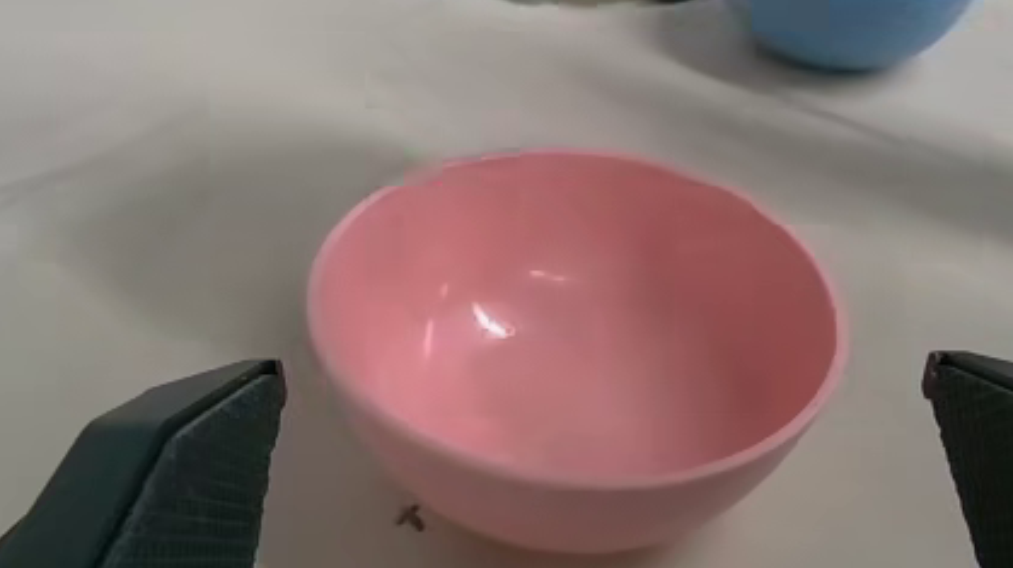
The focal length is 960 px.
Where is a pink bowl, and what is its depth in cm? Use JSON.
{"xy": [569, 342], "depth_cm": 30.7}
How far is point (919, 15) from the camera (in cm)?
44.5
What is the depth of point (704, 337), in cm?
28.5
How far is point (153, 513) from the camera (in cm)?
6.9
